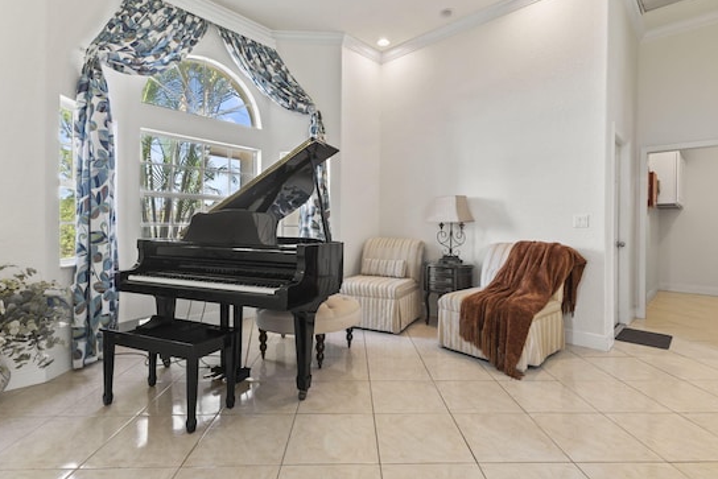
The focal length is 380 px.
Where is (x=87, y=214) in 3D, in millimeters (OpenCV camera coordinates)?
(-2065, -192, 2913)

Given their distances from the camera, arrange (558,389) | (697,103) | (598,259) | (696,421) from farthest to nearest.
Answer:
(697,103) → (598,259) → (558,389) → (696,421)

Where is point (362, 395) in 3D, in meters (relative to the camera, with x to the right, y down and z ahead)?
(0.02, 1.03, 2.52)

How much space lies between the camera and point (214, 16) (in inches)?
154

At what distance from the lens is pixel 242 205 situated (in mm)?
2816

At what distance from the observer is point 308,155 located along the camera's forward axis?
2653 millimetres

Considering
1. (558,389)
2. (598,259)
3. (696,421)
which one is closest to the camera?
(696,421)

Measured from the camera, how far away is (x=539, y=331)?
2.98m

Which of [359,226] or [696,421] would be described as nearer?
[696,421]

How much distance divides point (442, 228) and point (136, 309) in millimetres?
3304

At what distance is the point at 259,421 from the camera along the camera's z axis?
86.1 inches

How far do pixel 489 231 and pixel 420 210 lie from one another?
91 centimetres

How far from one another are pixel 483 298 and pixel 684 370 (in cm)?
155

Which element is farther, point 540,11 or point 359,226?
point 359,226

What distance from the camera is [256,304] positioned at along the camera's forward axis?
225 centimetres

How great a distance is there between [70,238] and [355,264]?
2842mm

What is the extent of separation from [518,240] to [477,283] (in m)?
0.67

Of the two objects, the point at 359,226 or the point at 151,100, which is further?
the point at 359,226

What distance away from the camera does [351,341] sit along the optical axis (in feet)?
11.9

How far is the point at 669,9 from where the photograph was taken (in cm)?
398

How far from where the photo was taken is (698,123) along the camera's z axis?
412cm

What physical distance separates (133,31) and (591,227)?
4.39m

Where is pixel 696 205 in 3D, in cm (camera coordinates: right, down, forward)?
(546, -56, 609)
